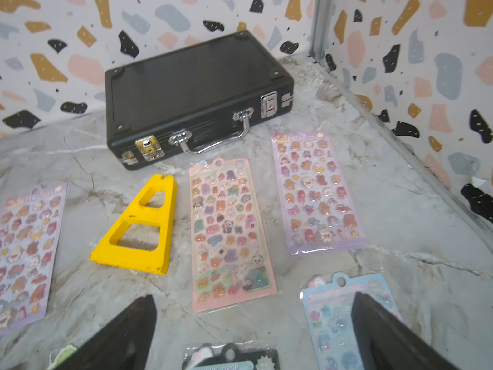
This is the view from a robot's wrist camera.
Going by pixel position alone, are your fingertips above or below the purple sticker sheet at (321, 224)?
below
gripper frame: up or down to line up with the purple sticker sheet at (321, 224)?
down
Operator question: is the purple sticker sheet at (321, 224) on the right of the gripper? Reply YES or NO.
YES
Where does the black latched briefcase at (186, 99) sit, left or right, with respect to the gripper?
left
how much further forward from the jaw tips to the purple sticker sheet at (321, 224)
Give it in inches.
6.3in
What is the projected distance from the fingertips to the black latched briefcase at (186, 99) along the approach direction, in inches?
11.2in
